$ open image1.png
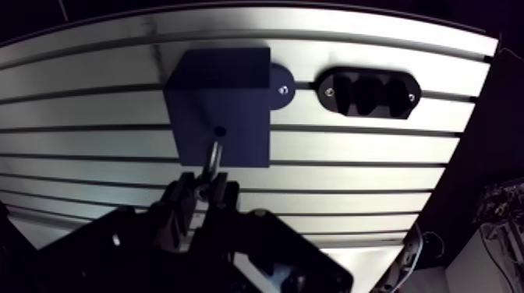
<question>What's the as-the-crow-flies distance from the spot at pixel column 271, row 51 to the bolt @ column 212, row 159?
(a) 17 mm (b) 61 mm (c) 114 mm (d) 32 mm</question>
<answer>c</answer>
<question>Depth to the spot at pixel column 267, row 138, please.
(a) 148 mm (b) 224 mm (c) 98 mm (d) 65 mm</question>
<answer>b</answer>
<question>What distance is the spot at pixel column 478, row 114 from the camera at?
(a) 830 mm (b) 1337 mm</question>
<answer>b</answer>
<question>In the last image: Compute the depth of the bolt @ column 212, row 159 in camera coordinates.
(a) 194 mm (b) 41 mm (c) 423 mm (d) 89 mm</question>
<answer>a</answer>
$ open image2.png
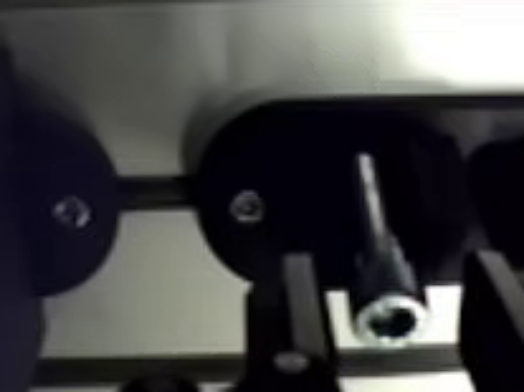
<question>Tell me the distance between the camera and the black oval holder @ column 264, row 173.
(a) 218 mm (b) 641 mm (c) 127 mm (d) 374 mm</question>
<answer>a</answer>
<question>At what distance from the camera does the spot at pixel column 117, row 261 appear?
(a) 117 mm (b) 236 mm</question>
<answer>b</answer>
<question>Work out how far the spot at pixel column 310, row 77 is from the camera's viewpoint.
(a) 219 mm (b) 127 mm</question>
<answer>a</answer>
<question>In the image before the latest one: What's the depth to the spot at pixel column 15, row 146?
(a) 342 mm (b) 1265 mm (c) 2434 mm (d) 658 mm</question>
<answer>a</answer>
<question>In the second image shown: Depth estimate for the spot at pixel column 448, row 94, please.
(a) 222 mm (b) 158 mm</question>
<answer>a</answer>
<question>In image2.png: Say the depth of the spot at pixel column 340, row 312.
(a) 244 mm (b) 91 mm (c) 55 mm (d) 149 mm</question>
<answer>a</answer>
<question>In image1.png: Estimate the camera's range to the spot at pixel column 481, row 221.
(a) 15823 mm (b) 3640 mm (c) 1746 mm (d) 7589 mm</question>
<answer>c</answer>
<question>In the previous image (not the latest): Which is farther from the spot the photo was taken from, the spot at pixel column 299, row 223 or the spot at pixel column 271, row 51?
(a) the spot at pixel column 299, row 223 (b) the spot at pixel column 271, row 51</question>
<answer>a</answer>
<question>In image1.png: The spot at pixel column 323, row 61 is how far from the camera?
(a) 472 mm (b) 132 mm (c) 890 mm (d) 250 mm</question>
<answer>d</answer>
